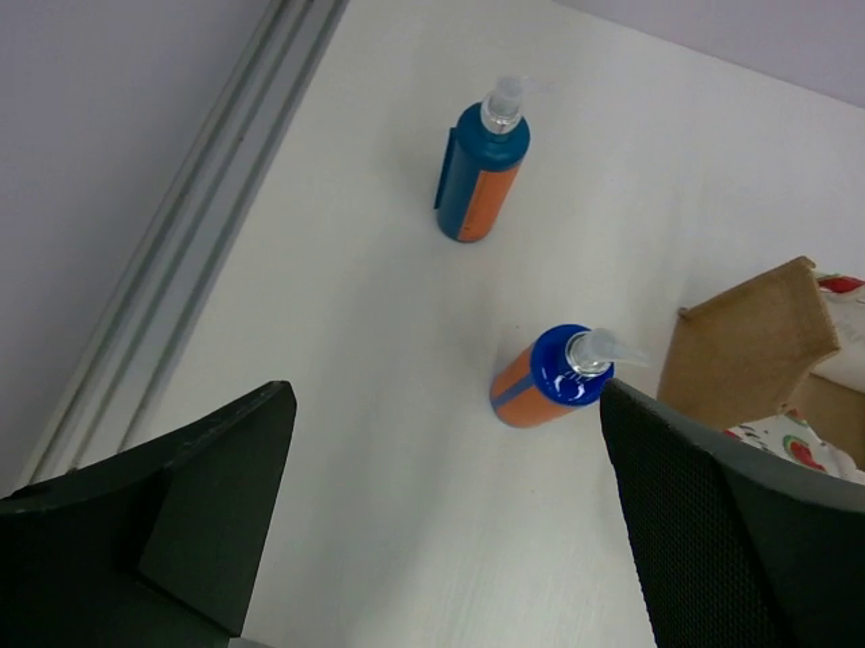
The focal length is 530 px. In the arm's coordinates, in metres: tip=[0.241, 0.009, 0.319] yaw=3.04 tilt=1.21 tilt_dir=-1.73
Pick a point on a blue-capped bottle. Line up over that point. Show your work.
Blue-capped bottle: pixel (488, 142)
Going straight down, the gripper lands at: (394, 469)
Error right in the image ≈ 0.054 m
Error up in the image ≈ 0.216 m
Image right, in the arm's axes = (cos(yaw), sin(yaw)) = (cos(3.04), sin(3.04)) = (-0.995, 0.101)
Image up, in the arm's axes = (-sin(yaw), cos(yaw)) = (-0.101, -0.995)
Move = error right × image right + error up × image up = 0.054 × (-0.995, 0.101) + 0.216 × (-0.101, -0.995) = (-0.076, -0.209) m
Target = tip + move = (0.241, 0.009) + (-0.076, -0.209) = (0.165, -0.200) m
Length of the move = √((-0.076)² + (-0.209)²) = 0.222 m
Lined up before moving (within 0.02 m)? 0.222 ≥ 0.02, so no
